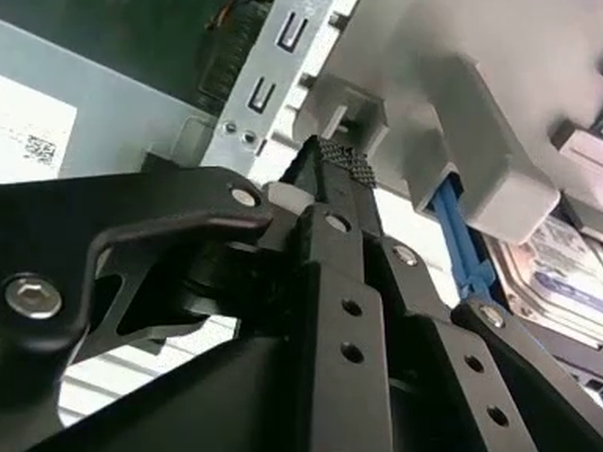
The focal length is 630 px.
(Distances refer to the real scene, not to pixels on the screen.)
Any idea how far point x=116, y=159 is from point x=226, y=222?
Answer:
approx. 5.1 inches
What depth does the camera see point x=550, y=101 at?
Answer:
approx. 14.3 inches
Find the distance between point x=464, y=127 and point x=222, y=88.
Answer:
approx. 5.2 inches
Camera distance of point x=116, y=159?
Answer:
approx. 8.7 inches
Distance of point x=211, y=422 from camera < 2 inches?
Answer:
no
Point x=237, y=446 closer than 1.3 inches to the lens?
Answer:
no
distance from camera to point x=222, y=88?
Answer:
approx. 8.9 inches
